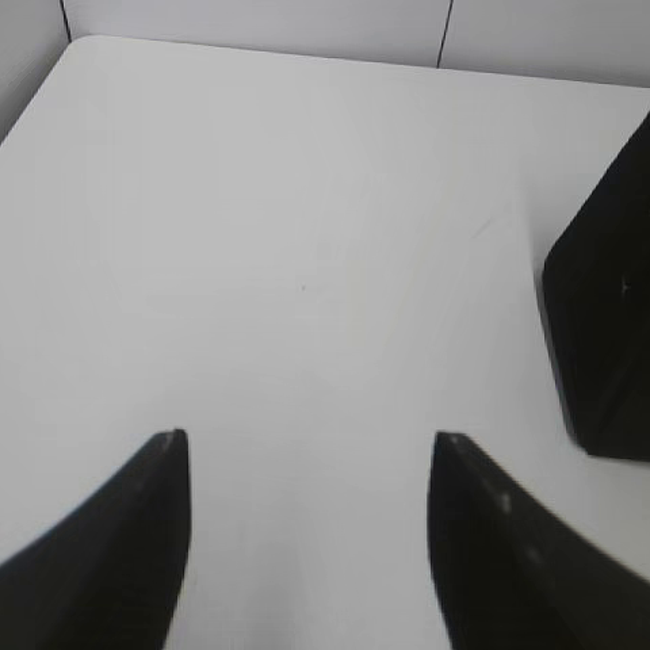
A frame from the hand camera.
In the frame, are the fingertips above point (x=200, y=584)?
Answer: yes
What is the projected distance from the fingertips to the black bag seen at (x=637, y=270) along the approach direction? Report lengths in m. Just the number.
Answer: 0.225
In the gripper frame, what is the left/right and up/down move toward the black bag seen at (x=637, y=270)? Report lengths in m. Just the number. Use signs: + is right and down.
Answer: (+0.168, +0.029)
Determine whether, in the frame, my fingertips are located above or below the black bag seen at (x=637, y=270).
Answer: below
